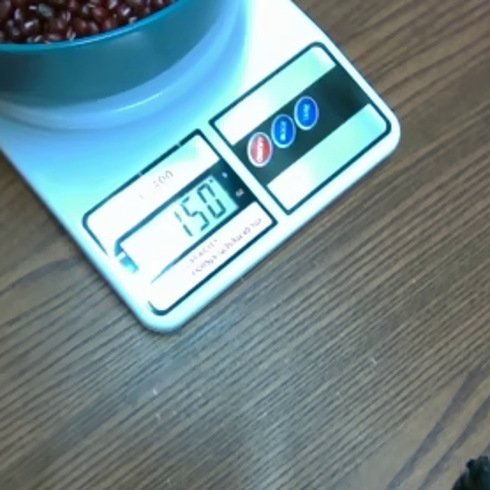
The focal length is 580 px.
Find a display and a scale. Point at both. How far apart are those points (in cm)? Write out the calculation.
Display: pixel (203, 207), depth ≈ 25.3 cm
Scale: pixel (184, 171), depth ≈ 25.4 cm
Gap across the image ≈ 1.8 cm
Depth gap = 25.4 − 25.3 = 0.1 cm
Straight-line distance = √(gap across the image² + depth gap²) = √(1.8² + 0.1²) = 1.8 cm
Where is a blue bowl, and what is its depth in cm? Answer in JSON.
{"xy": [89, 67], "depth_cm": 19.2}
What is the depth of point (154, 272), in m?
0.25
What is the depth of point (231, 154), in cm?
25.7
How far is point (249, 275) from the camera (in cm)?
26.5
